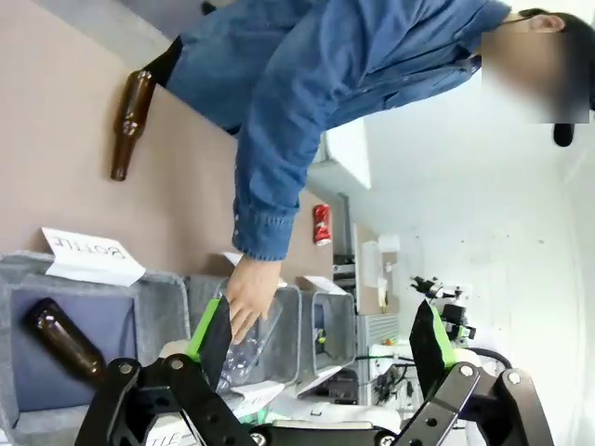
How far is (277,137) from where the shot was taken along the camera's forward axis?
1.511 ft

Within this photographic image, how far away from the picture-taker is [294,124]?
0.451 meters

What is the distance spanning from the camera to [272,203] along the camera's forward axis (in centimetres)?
48.5
